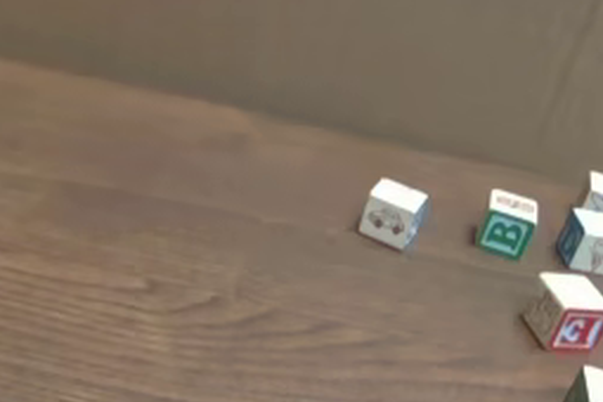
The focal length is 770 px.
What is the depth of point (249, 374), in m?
0.356
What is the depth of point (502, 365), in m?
0.389
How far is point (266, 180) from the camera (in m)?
0.527
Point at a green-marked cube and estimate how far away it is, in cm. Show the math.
Location: (507, 230)
Opposite edges: (498, 254), (516, 198)
Size in the image = √((516 − 498)² + (254 − 198)²) = 59 px
Physical size ≈ 3.7 cm
Distance from the camera = focal length × physical size ÷ size in the image = 770 × 3.7 ÷ 59 = 48.3 cm
